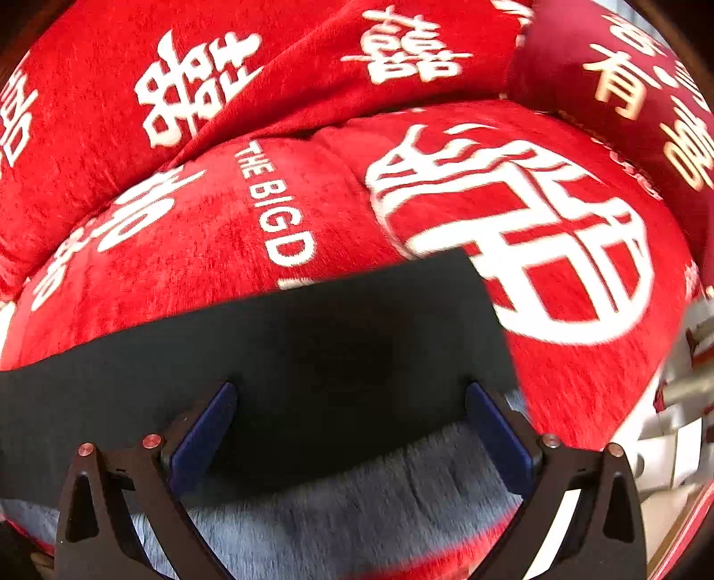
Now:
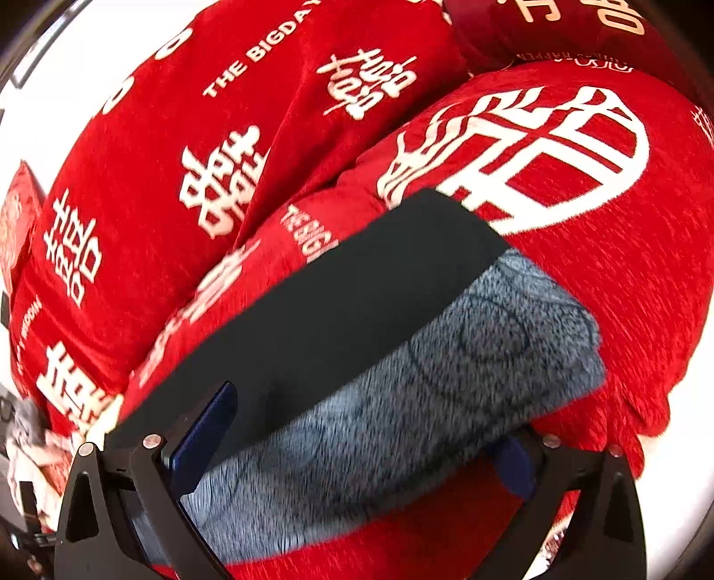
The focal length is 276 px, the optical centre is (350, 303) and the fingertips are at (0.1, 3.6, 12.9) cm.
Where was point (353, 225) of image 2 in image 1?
[329, 213]
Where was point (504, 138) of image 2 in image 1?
[533, 209]
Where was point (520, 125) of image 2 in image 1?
[552, 204]
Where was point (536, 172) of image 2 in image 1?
[552, 273]
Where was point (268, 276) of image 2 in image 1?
[208, 239]
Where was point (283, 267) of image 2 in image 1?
[230, 236]
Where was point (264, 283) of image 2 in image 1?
[201, 249]
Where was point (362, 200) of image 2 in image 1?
[342, 179]
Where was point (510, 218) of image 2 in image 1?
[513, 312]
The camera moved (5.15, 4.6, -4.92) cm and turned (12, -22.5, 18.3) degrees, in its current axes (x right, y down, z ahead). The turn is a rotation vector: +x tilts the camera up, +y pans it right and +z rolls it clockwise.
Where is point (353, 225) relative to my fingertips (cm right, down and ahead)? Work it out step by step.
Match in image 1: (329, 213)
Lens distortion: small
Corrected for the turn = (329, 213) rotated by (-12, 22.5, -18.3) degrees = (419, 265)
Disparity in x = 419 - 353 = 66 px
Pixels from centre = 419 - 350 = 69 px
Depth = (focal length · move right - pixels from centre · move ahead) / disparity = (276 · 5.15 - 69 · (-4.92)) / 66 = (1421.4 - (-339.48)) / 66 = 1760.88 / 66 = 26.7 cm
Right of the camera ≈ 0.4 cm
Down from the camera ≈ -7.8 cm
From the fingertips = (right, down, depth) - fingertips = (0.4, -7.8, 26.7) - (0.1, 3.6, 12.9) = (0.3, -11.4, 13.8) cm
Between the fingers? no
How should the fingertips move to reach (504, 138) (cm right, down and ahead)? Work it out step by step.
Match in image 1: (533, 209)
Lens distortion: significant, but it mostly cancels in the depth
Corrected for the turn = (533, 209) rotated by (-12, 22.5, -18.3) degrees = (673, 157)
Disparity in x = 673 - 504 = 169 px
Pixels from centre = 673 - 350 = 323 px
Depth = (focal length · move right - pixels from centre · move ahead) / disparity = (276 · 5.15 - 323 · (-4.92)) / 169 = (1421.4 - (-1589.16)) / 169 = 3010.56 / 169 = 17.8 cm
Right of the camera ≈ 13.4 cm
Down from the camera ≈ -14.3 cm
From the fingertips = (right, down, depth) - fingertips = (13.4, -14.3, 17.8) - (0.1, 3.6, 12.9) = (13.3, -17.9, 4.9) cm
Between the fingers? no
